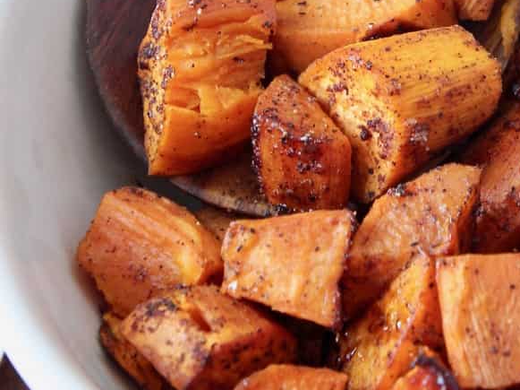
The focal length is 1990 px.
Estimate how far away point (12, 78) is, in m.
0.34
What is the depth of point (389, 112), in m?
0.34
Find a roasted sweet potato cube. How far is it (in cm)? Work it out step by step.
Position in the image: (404, 99)
Edge pixels: (341, 126), (497, 60)
Size in pixels = √((497 − 341)² + (126 − 60)²) = 169 px
Real size ≈ 2.9 cm
Depth = focal length × real size ÷ size in pixels = 1990 × 2.9 ÷ 169 = 34.1 cm
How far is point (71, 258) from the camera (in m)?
0.34
